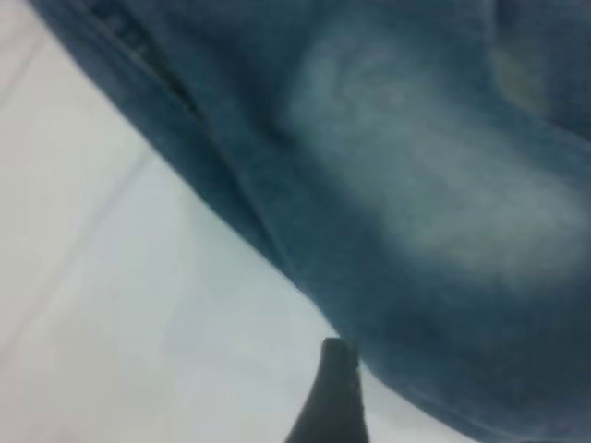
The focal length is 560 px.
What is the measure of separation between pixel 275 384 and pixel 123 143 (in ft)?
0.577

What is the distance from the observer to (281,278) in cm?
32.5

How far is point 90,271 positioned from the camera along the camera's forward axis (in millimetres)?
350

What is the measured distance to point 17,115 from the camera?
37.5 centimetres

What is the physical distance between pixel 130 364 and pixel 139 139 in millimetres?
138

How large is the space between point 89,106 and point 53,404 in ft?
0.615

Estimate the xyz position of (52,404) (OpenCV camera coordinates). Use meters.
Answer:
(-0.145, 0.109, 0.345)

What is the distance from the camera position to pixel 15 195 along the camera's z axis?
368 mm

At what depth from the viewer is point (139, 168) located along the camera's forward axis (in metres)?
0.351

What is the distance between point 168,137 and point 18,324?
15.3 centimetres

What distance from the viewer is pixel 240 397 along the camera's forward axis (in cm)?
32.0

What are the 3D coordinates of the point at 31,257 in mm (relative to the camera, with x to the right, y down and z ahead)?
(-164, 19, 360)

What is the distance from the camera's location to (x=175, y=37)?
0.336 m

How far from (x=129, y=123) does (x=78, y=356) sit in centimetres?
14.7

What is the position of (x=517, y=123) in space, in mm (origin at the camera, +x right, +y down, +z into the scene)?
(125, -57, 310)

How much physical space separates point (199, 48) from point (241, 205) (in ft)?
0.316

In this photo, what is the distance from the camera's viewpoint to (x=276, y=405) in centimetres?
31.5

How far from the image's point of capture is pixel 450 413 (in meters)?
0.294
